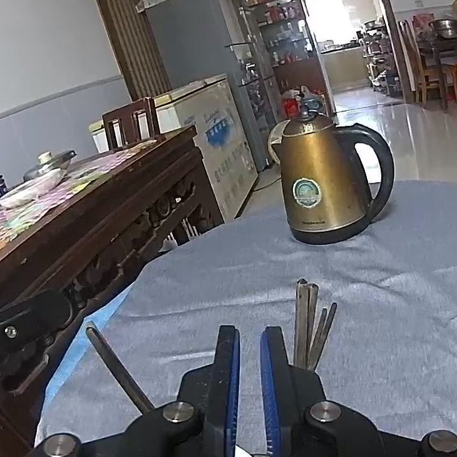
Judging by the image, how wide do you think the kettle at (325, 185) is (centimeters)? No need to be exact. Reply in plain English.
It measures about 20cm.
